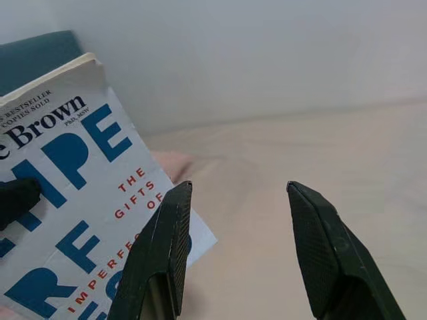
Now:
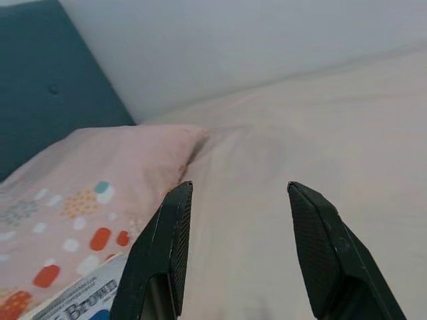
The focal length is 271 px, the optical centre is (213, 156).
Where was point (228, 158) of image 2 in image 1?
[207, 182]
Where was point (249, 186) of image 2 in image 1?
[221, 207]
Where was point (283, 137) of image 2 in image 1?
[251, 170]
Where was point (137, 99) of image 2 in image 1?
[132, 118]
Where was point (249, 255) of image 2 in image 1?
[217, 260]
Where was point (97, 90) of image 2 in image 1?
hidden
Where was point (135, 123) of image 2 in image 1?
hidden
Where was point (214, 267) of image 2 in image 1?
[191, 266]
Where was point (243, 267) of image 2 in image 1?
[211, 267]
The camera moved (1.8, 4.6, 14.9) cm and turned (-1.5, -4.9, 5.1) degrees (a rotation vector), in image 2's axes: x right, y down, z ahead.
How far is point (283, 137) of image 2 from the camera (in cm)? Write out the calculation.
Same point in image 1: (251, 170)
Lens distortion: small
With the camera's turn undone = (251, 170) rotated by (1.5, 4.9, -5.1) degrees = (276, 159)
Shift in y = 159 - 137 = 22 px
Pixels from centre = 159 - 156 = 3 px
Depth = (focal length * move down - pixels from centre * move ahead) / shift = (271 * 4.6 - 3 * 14.9) / 22 = (1246.6 - 44.7) / 22 = 1201.9 / 22 = 54.6 cm
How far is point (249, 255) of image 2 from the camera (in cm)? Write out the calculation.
Same point in image 1: (217, 260)
Lens distortion: small
With the camera's turn undone = (217, 260) rotated by (1.5, 4.9, -5.1) degrees = (249, 251)
Shift in y = 251 - 255 = -4 px, too small to triangulate
Depth by eye: about 37.0 cm
